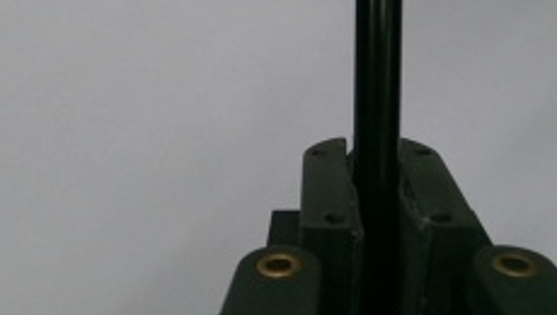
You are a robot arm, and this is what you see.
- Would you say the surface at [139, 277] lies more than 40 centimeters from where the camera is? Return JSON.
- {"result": false}
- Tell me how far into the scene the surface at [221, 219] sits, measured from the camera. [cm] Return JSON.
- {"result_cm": 19.7}
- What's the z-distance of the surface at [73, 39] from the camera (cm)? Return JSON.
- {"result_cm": 27.6}
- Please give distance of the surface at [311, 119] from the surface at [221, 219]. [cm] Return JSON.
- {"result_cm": 5.4}
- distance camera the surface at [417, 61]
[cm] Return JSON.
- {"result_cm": 22.1}
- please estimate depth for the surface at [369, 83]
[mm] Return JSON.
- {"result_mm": 76}
